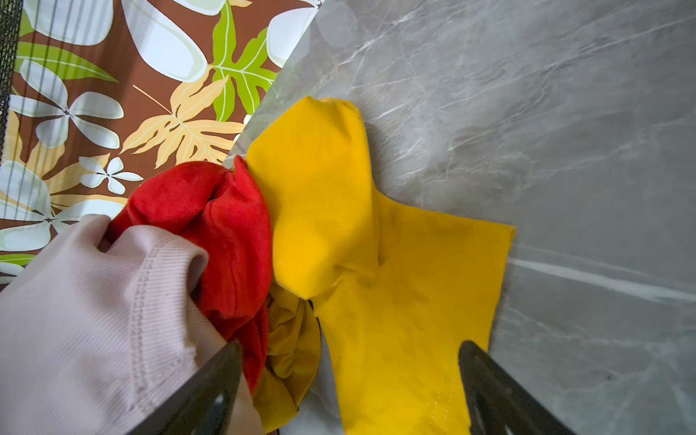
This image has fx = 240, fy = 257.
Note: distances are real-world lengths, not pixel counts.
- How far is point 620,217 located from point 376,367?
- Roughly 153mm.
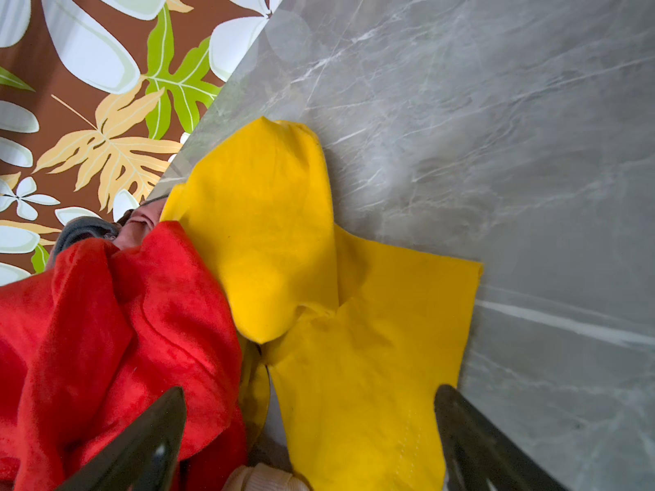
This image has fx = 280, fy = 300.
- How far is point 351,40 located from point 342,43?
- Roughly 12mm.
